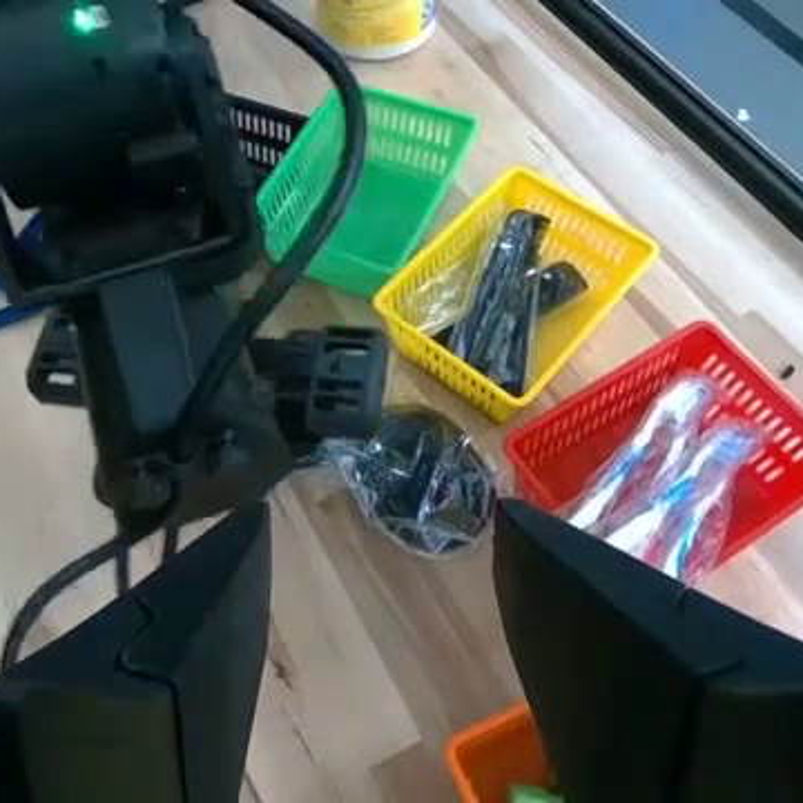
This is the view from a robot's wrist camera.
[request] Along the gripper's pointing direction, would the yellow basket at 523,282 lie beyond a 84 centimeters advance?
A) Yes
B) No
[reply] B)
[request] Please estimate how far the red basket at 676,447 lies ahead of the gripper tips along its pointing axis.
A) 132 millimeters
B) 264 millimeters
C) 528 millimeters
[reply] B)
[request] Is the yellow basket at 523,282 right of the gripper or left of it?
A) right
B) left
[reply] A)
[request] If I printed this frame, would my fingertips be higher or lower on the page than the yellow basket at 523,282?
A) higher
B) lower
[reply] B)
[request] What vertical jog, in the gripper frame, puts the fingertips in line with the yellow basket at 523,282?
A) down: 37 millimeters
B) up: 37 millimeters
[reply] A)
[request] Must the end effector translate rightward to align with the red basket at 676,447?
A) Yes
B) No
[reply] A)
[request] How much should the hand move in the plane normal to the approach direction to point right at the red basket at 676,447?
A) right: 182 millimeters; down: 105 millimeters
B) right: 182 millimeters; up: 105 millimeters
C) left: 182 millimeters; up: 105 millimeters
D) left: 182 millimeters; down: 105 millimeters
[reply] A)
